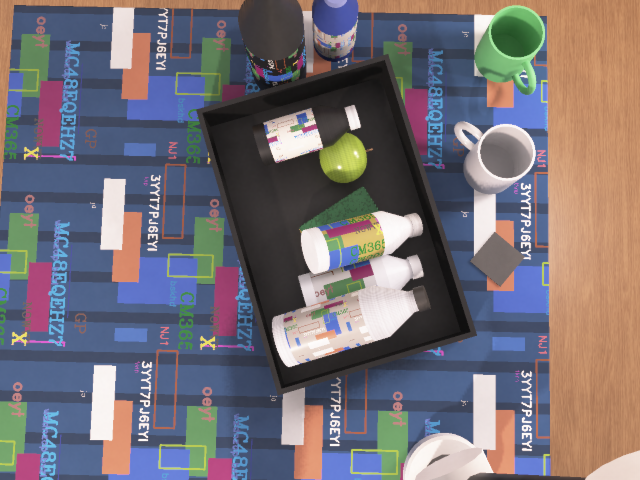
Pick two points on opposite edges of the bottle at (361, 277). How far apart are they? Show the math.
Physical size ≈ 15.8 cm
Edges: (301, 288), (421, 267)
Size in pixels = sqrt((421 - 301)^2 + (288 - 267)^2) = 122 px
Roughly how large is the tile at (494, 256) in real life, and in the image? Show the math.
Physical size ≈ 5.2 cm
Edges: (482, 246), (512, 271)
Size in pixels = sqrt((512 - 482)^2 + (271 - 246)^2) = 39 px
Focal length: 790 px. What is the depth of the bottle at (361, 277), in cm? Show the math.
Distance = focal length * physical size / size in pixels = 790 * 15.8 / 122 = 102.3 cm
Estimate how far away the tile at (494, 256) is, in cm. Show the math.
Distance = focal length * physical size / size in pixels = 790 * 5.2 / 39 = 105.3 cm
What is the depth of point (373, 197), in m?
1.082
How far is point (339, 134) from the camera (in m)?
1.001
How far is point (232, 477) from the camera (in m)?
1.045
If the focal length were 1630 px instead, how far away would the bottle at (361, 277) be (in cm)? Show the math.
Distance = focal length * physical size / size in pixels = 1630 * 15.8 / 122 = 211.1 cm
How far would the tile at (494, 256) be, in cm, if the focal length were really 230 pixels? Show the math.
Distance = focal length * physical size / size in pixels = 230 * 5.2 / 39 = 30.7 cm
